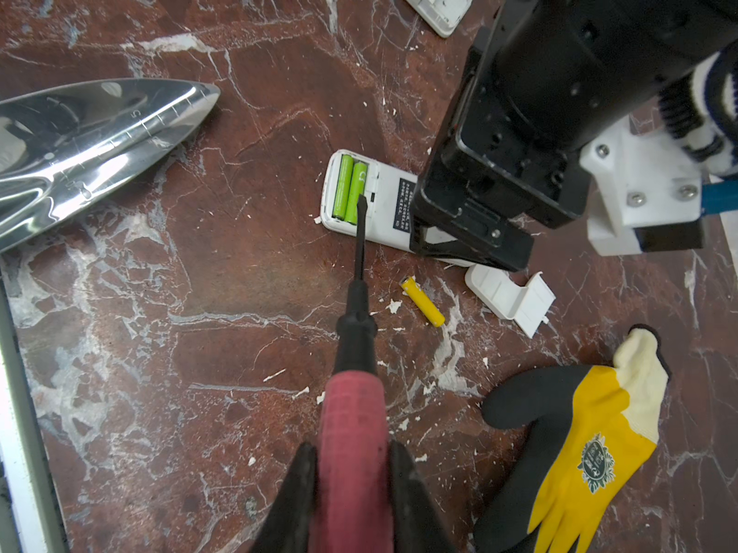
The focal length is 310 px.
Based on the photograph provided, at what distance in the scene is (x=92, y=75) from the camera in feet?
0.58

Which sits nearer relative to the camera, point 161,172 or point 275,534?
point 275,534

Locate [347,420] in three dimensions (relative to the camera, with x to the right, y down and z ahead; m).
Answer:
(-0.006, 0.036, 0.084)

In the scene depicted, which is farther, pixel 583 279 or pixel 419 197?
pixel 583 279

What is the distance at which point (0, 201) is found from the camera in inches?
5.83

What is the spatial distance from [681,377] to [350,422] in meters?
0.46

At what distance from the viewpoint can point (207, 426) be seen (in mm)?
183

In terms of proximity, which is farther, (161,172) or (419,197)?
(161,172)

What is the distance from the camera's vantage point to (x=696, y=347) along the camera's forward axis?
39.0 centimetres

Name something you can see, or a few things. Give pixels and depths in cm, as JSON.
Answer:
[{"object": "screwdriver", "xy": [350, 406], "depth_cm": 8.6}]

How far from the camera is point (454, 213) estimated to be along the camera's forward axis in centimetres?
14.8

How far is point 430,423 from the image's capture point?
24.3cm

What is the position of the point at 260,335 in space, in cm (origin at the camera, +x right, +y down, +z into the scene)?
(-7.2, 3.7, 20.1)

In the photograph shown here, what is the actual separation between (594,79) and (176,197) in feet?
0.70

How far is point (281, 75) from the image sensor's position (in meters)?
0.23

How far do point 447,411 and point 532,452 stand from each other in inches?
2.89

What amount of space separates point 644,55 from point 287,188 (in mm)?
184

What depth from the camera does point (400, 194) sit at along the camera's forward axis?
0.23 m
